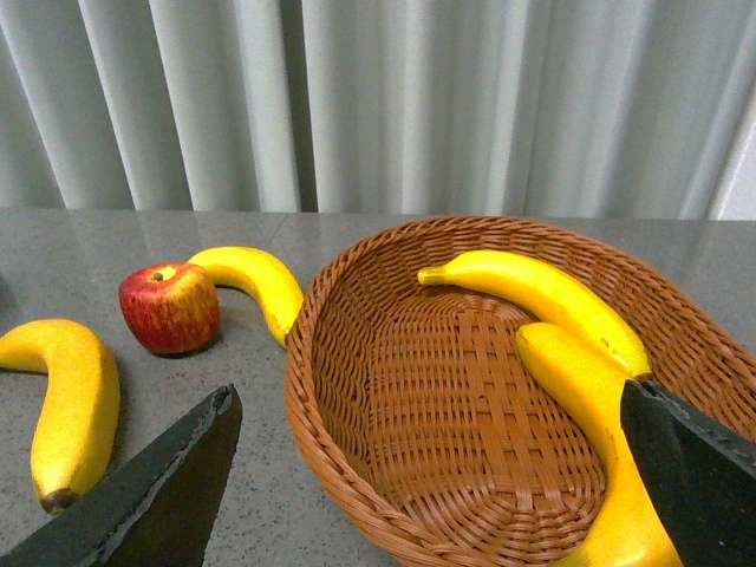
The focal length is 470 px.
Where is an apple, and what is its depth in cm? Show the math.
Location: (169, 300)
Endpoints: (162, 263), (177, 353)
Span in pixels = sqrt((177 - 162)**2 + (353 - 263)**2) = 91 px
Real span ~ 7.3 cm
Distance from the camera = focal length * real span / span in pixels = 470 * 7.3 / 91 = 37.7 cm
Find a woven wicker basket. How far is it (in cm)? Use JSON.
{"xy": [455, 463], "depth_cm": 26.8}
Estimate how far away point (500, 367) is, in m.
0.342
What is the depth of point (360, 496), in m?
0.183
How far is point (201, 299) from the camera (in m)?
0.364
